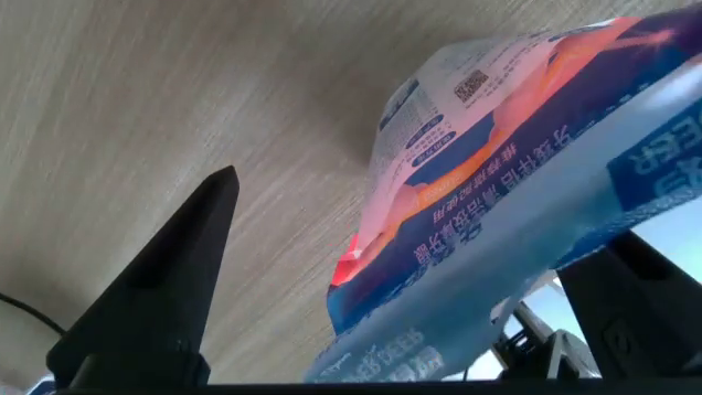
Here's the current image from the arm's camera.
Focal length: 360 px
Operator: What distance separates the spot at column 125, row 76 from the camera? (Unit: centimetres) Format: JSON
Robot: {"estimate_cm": 23}
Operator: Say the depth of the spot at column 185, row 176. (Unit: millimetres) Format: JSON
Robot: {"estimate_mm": 254}
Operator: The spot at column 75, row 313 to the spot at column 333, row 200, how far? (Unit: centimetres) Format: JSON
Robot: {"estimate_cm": 27}
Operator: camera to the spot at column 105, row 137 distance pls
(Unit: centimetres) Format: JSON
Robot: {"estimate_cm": 25}
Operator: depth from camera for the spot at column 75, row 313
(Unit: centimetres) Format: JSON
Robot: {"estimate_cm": 33}
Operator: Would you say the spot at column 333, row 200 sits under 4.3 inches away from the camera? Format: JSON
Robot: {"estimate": false}
